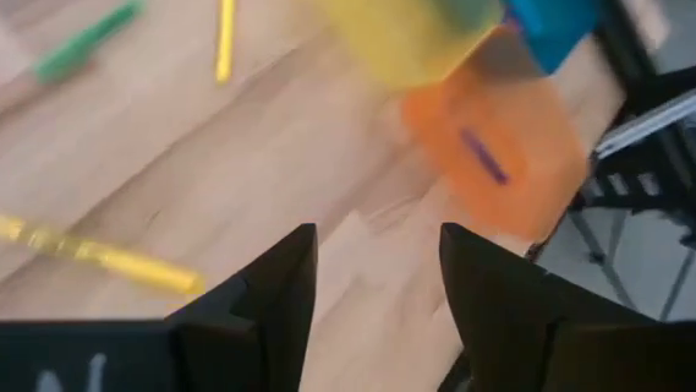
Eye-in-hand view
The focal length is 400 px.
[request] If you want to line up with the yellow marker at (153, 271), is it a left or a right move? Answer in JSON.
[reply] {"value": "left"}
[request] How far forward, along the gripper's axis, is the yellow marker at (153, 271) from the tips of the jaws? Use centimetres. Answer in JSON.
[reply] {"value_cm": 14.0}
